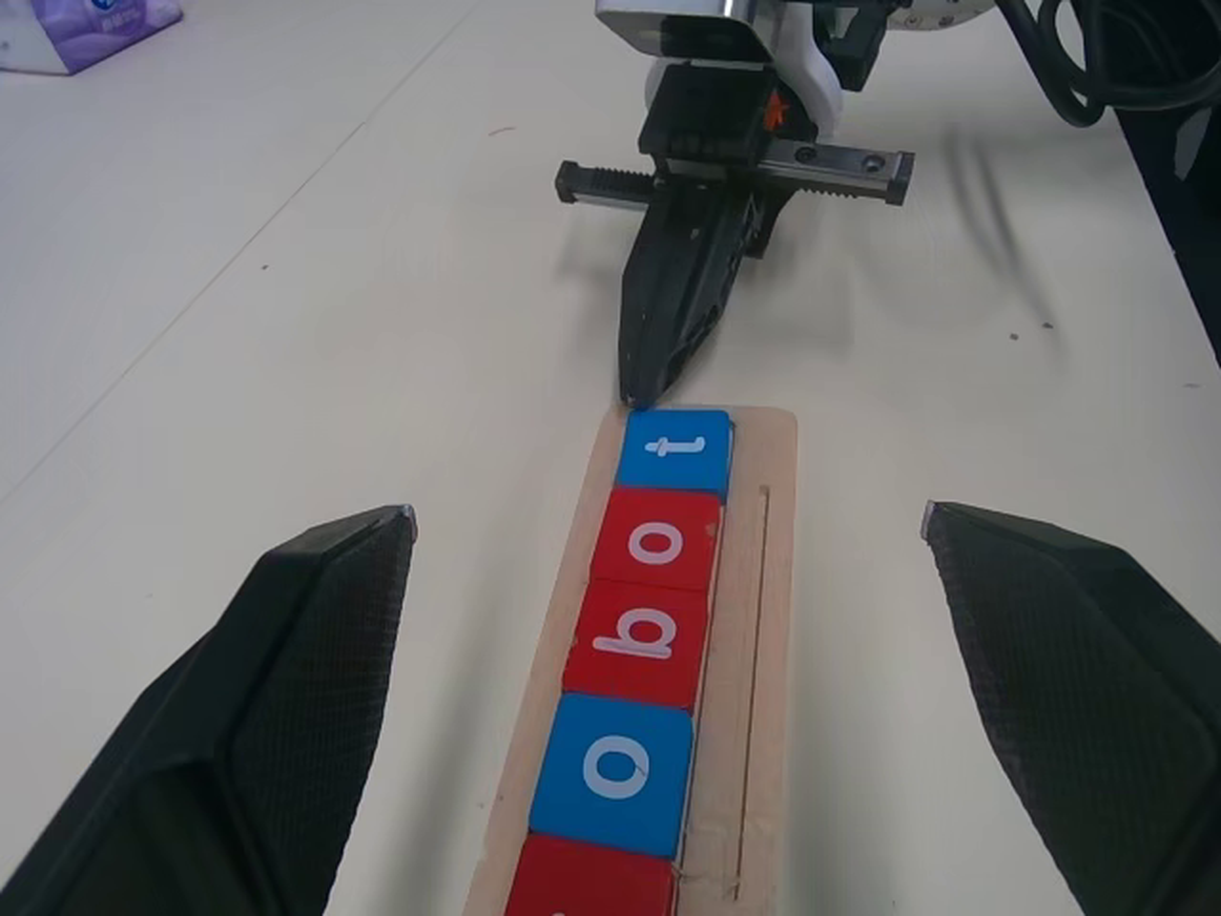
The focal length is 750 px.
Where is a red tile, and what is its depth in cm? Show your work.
Location: (638, 647)
Opposite edges: (576, 633), (702, 652)
Size in pixels = sqrt((702 - 576)**2 + (652 - 633)**2) = 127 px
True size ~ 3.2 cm
Distance = focal length * true size / size in pixels = 750 * 3.2 / 127 = 18.9 cm
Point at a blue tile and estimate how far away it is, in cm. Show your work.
Location: (613, 781)
Opposite edges: (601, 845), (626, 700)
Size in pixels = sqrt((626 - 601)**2 + (845 - 700)**2) = 147 px
True size ~ 3.2 cm
Distance = focal length * true size / size in pixels = 750 * 3.2 / 147 = 16.3 cm
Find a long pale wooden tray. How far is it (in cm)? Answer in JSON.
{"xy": [735, 810], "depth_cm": 16.3}
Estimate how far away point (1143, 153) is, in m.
0.312
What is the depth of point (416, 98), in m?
0.462
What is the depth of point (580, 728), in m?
0.171
